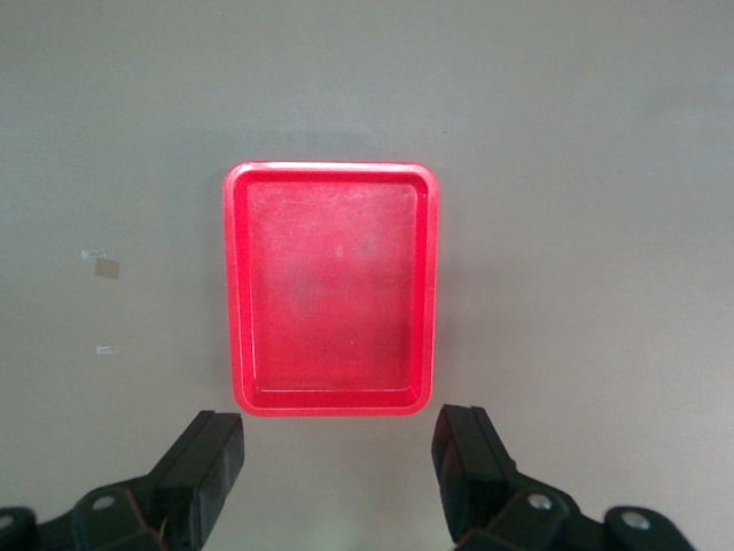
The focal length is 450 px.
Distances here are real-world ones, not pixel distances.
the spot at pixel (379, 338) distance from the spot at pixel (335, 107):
30 cm
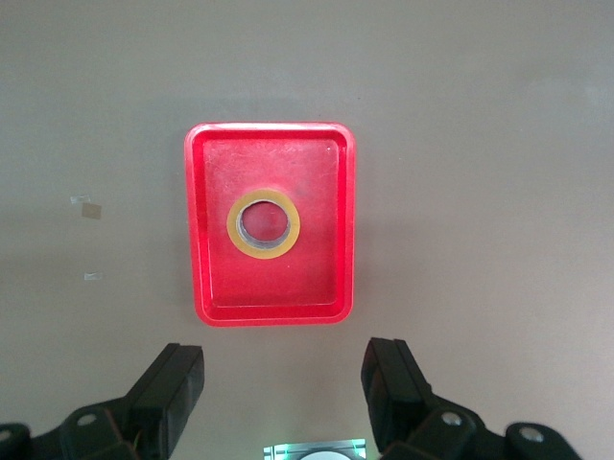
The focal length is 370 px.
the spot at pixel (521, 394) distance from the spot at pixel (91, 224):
84 cm
